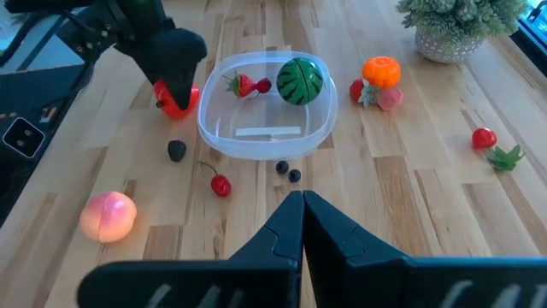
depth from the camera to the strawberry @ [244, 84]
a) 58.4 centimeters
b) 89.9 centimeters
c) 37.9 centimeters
c
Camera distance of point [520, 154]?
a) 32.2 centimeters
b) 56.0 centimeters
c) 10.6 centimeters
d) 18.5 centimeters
a
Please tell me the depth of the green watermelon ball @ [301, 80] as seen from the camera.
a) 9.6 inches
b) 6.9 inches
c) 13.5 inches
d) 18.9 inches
c
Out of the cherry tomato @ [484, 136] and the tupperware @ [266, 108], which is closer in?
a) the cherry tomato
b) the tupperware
a
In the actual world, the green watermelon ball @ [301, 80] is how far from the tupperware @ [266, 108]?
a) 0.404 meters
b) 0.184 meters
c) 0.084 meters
c
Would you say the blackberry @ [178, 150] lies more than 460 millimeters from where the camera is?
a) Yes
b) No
b
